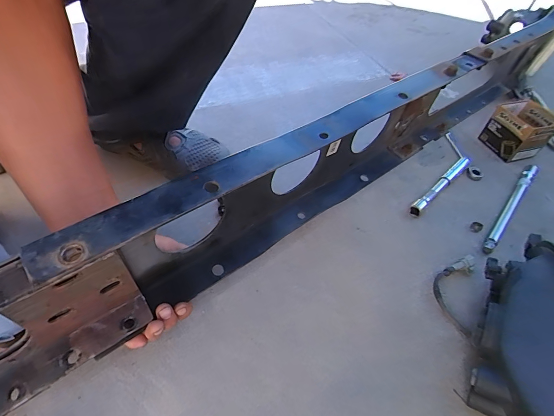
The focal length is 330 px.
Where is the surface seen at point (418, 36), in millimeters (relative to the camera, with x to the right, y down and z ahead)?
(411, -498, 948)

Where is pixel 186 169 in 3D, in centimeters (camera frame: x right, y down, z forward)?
(-14.1, -6.0, 50.7)

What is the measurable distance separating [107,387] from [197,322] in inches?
4.25

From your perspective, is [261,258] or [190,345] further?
[261,258]

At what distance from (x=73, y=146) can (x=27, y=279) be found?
124mm

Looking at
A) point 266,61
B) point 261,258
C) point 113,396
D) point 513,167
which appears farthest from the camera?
point 266,61

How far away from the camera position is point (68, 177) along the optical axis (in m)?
0.285

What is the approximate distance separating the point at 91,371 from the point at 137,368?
0.046 m

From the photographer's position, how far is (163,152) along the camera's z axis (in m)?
0.507

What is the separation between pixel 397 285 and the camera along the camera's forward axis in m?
0.442

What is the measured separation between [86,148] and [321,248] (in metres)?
0.317

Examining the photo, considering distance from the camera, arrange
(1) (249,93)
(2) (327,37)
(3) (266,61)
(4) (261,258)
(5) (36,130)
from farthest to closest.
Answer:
(2) (327,37), (3) (266,61), (1) (249,93), (4) (261,258), (5) (36,130)

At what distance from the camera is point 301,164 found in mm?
414

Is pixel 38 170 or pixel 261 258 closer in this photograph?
pixel 38 170

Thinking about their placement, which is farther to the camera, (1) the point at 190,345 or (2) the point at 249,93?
(2) the point at 249,93

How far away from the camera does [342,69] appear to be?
813 millimetres

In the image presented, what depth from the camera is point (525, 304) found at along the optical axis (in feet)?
1.107

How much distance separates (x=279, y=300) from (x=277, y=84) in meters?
0.519

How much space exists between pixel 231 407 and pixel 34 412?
0.194 meters

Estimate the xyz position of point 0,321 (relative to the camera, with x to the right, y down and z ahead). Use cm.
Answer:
(-24.5, 10.1, 29.0)

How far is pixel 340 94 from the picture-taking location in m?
0.704

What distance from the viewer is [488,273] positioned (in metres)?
0.389

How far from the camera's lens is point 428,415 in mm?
348
